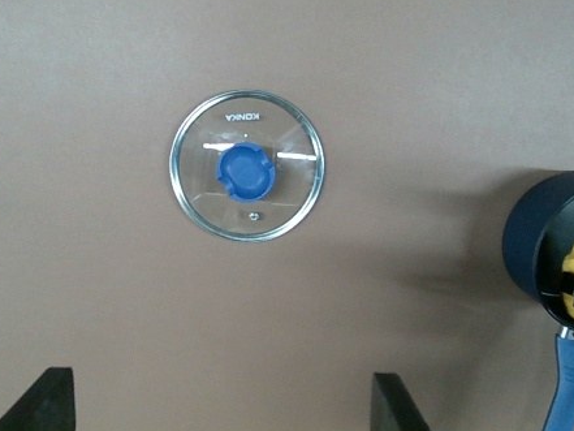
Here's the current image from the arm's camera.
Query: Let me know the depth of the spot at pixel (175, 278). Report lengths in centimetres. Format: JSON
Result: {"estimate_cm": 60.0}
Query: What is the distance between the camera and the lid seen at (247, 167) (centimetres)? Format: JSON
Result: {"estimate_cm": 52.1}
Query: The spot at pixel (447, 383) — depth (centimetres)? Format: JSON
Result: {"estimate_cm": 65.1}
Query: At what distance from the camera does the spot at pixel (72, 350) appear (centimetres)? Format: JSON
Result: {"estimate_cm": 61.3}
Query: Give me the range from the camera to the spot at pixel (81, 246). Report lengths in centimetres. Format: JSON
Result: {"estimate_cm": 58.6}
